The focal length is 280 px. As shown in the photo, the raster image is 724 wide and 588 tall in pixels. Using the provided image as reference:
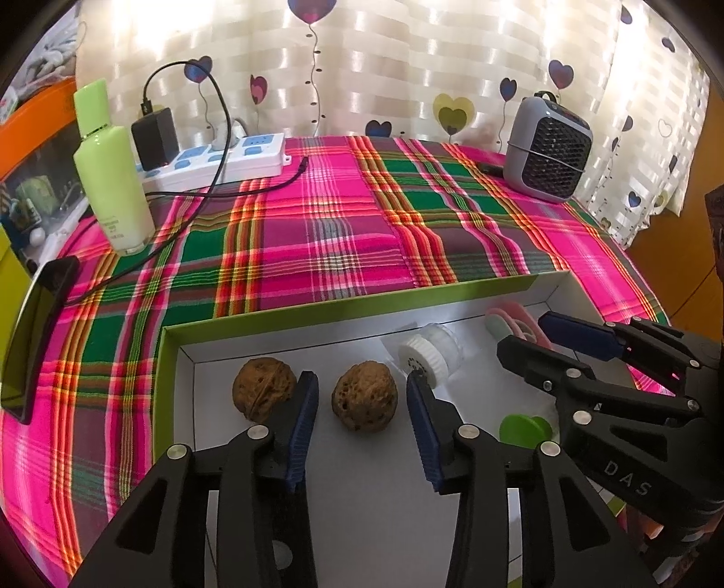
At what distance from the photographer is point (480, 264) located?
19.4cm

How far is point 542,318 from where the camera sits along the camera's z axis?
0.145m

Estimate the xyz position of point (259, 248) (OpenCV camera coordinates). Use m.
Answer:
(-0.071, -0.041, 0.181)

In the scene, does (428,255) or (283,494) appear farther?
(428,255)

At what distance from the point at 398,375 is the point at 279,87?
384 millimetres

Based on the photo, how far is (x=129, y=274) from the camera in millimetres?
160

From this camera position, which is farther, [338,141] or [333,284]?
[338,141]

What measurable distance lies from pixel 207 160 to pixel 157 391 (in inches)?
9.70

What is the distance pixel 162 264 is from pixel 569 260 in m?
0.359

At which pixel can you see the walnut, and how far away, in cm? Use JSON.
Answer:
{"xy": [364, 397], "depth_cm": 10.2}

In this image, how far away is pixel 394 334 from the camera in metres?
0.148

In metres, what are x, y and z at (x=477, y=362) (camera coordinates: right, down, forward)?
(0.064, 0.031, 0.143)

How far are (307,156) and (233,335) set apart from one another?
0.821ft

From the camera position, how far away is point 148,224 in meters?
0.177

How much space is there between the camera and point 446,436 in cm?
7.5

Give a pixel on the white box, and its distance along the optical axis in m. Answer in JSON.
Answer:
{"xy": [453, 312], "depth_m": 0.148}

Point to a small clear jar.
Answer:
(432, 351)

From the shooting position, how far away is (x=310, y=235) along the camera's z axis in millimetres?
191

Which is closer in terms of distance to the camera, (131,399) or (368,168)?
(131,399)

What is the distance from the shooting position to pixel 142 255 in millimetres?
174
